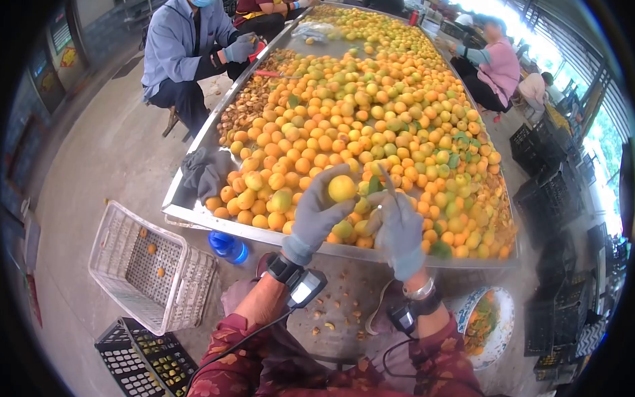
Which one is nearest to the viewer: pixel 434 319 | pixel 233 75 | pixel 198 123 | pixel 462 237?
pixel 434 319

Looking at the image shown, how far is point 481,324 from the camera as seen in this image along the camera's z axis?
452 millimetres

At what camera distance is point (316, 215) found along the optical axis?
29.3 centimetres

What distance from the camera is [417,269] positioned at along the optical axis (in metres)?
0.277

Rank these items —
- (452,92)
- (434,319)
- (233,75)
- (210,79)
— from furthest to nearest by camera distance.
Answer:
1. (210,79)
2. (233,75)
3. (452,92)
4. (434,319)

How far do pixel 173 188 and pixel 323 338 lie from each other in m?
0.734

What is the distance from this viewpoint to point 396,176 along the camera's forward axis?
1.679ft

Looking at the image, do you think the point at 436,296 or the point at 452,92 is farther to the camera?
the point at 452,92

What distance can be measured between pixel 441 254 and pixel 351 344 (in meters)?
0.547

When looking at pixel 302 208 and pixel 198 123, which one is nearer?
pixel 302 208

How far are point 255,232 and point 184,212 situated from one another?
0.185 m

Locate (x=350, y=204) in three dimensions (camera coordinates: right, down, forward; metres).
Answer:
(0.047, 0.008, 0.301)

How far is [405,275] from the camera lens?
0.281 metres

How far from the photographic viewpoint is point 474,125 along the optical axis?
518mm

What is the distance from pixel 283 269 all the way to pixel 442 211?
465 millimetres

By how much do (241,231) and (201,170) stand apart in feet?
0.636

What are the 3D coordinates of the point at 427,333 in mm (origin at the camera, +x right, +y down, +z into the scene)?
(192, 239, 272)

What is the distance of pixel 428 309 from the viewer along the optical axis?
0.860ft

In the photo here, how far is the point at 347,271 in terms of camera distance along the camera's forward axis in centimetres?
80.9

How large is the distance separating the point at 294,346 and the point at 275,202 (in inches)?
12.20

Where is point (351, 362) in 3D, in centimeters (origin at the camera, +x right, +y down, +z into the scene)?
(13.3, 65.4, 63.4)

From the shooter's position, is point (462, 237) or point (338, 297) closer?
point (462, 237)

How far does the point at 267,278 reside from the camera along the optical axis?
294mm
